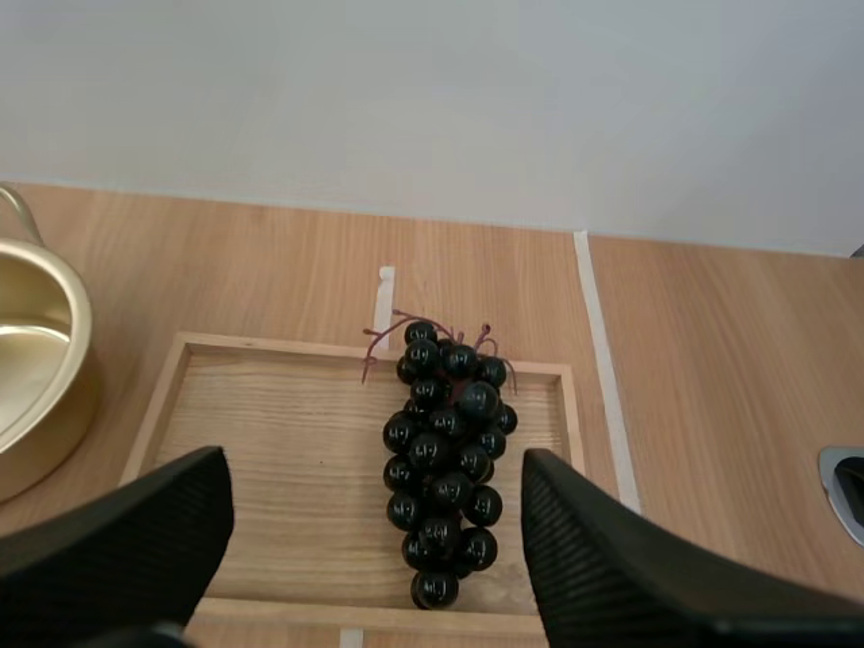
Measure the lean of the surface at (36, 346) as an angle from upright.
89 degrees
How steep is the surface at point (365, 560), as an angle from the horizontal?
1 degree
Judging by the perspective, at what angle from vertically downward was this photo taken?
35 degrees
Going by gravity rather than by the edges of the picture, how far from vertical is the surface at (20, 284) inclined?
5 degrees
